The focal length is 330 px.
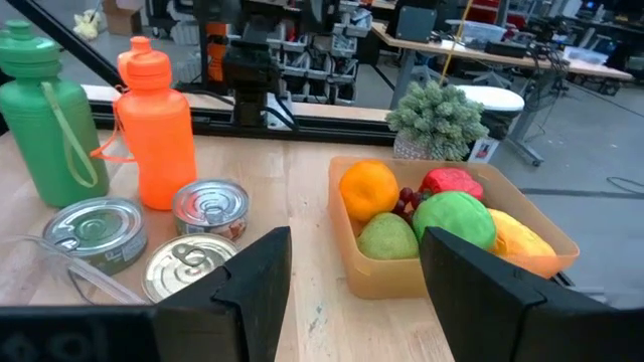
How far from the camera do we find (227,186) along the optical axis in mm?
404

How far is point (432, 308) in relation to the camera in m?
0.343

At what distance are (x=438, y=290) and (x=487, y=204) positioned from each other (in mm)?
437

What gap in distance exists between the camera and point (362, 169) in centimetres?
37.5

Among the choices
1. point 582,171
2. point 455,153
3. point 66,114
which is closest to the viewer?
point 66,114

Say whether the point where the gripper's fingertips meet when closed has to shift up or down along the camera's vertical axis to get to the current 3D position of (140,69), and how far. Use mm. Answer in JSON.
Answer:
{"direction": "up", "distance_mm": 127}

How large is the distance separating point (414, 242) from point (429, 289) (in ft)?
0.787

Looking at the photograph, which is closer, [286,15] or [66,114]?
[66,114]

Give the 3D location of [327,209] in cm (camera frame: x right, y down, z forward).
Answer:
(0.5, 3.7, 45.3)

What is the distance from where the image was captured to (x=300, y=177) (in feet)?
1.666

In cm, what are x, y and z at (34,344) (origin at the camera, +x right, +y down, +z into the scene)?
(-3.2, 1.8, 3.6)

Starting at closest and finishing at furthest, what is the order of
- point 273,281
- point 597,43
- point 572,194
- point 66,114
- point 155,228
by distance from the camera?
point 273,281 < point 66,114 < point 155,228 < point 572,194 < point 597,43

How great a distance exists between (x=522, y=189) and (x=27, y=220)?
2.557 metres

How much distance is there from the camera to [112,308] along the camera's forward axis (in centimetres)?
3.6

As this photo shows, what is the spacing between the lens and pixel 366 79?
11.872 ft

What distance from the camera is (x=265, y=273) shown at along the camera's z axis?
0.074 m

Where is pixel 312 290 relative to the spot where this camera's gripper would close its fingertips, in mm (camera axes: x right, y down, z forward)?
(-22, 93, 231)

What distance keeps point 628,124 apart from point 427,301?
492.8 cm

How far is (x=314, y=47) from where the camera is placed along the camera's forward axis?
2.119 m

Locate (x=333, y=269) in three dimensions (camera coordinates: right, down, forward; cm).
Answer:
(1.1, 9.7, 36.7)

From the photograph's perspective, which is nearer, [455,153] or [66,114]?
[66,114]

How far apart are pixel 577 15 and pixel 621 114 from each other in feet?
4.454

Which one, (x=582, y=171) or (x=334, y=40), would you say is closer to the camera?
(x=334, y=40)

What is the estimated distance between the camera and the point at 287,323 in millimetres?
306

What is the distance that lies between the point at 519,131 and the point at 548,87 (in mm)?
409

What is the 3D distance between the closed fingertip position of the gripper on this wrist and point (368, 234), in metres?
0.225

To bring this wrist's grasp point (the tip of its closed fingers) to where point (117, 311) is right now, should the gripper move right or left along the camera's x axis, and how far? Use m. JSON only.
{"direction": "left", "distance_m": 0.033}
